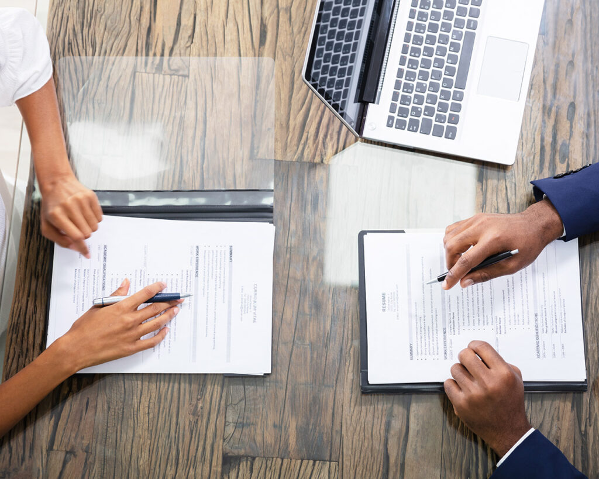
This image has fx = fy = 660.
Could you tell me how long the black clipboard @ (x=424, y=385) is in the real world? Roughly is fine.
=> around 0.31 meters
how wide the black clipboard @ (x=424, y=385) is? Roughly is fine.
=> around 0.22 meters
size check: the black pen @ (x=151, y=300) or the curriculum vitae document @ (x=183, y=268), which wins?
=> the curriculum vitae document
What's the depth of the black clipboard @ (x=424, y=385) in this frame? Roughly is fine.
=> around 0.88 meters
is the curriculum vitae document @ (x=183, y=268) thinner than 0.46 meters across
(yes/no)
=> yes
